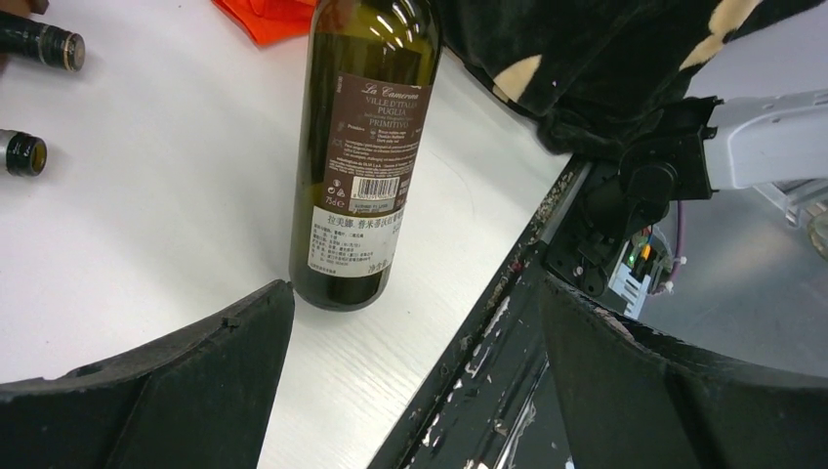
Query: Which border of the image, left or right, is farther from the orange cloth located at x=274, y=20?
Result: Right
Query: Moving the orange cloth located at x=274, y=20 which way, right or left, would make it more off-centre in the picture?
Result: Left
